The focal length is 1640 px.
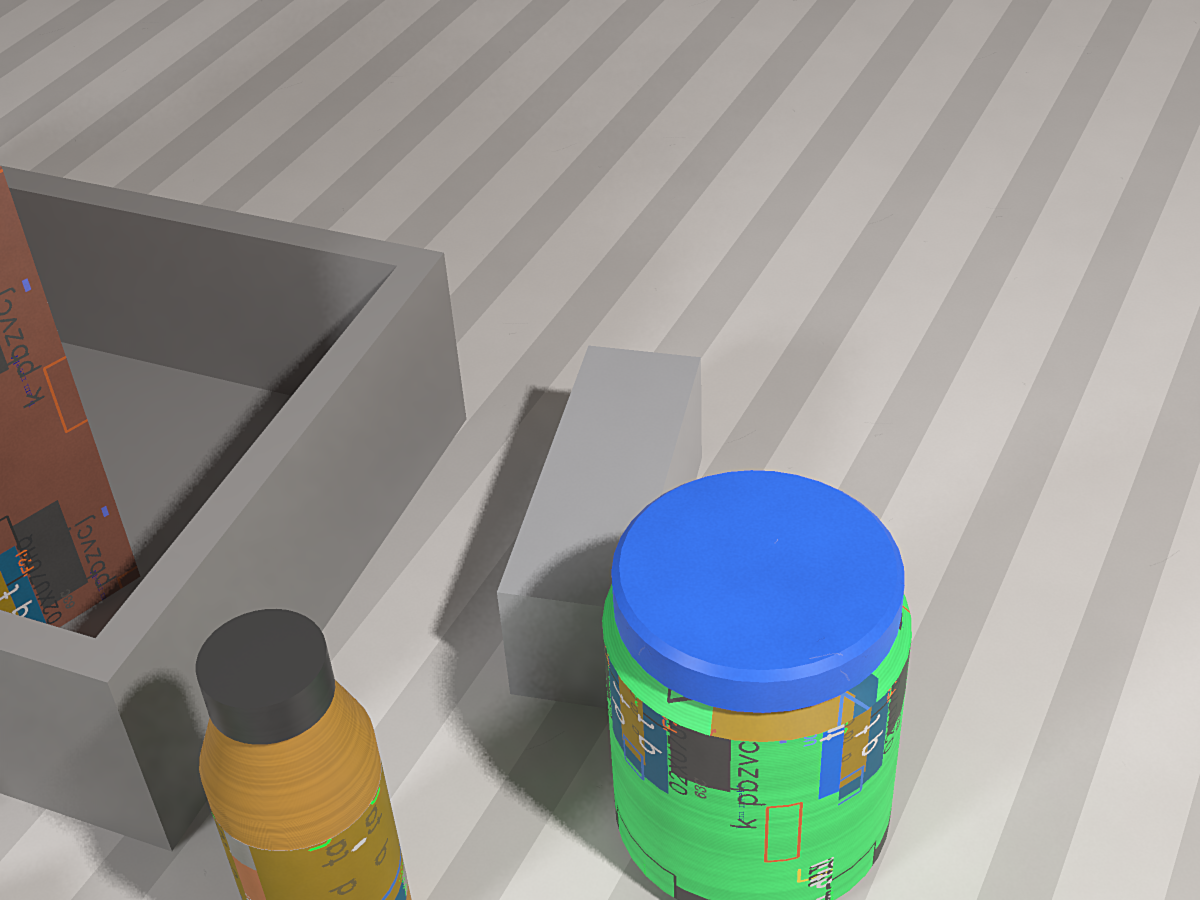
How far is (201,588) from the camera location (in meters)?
0.456

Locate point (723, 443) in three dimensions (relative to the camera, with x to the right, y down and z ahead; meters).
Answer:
(0.044, -0.002, 0.591)

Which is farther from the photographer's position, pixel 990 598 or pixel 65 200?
pixel 65 200

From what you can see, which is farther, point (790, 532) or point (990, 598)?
point (990, 598)

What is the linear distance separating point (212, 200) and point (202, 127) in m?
0.065

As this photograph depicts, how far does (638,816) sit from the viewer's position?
43.6 cm

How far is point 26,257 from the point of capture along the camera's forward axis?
0.461 metres

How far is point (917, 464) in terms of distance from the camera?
1.896 feet

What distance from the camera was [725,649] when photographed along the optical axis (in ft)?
1.259

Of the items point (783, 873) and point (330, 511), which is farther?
point (330, 511)

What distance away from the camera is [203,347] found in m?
0.619

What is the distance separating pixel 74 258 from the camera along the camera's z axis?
2.014 ft

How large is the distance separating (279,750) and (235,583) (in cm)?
10.6

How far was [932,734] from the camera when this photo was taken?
1.608 ft

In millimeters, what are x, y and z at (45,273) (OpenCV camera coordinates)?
(-212, -67, 626)

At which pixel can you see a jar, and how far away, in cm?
(755,687), 38.0 cm

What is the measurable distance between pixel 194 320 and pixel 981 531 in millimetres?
295
